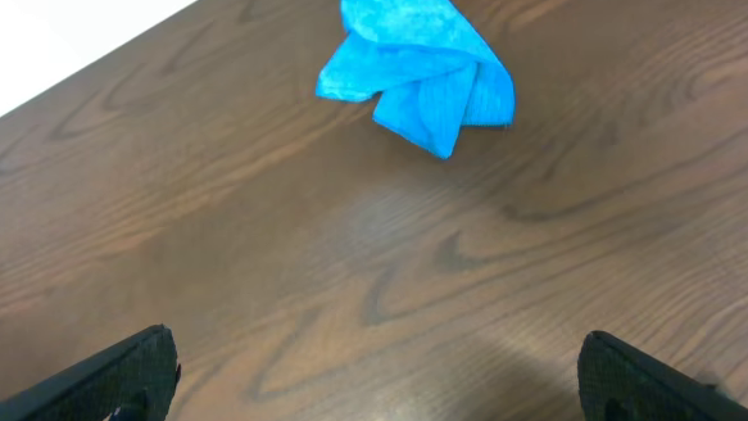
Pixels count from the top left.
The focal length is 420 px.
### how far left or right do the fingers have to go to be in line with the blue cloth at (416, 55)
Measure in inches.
About 1.8 inches to the right.

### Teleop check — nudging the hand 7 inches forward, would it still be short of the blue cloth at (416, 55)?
Yes

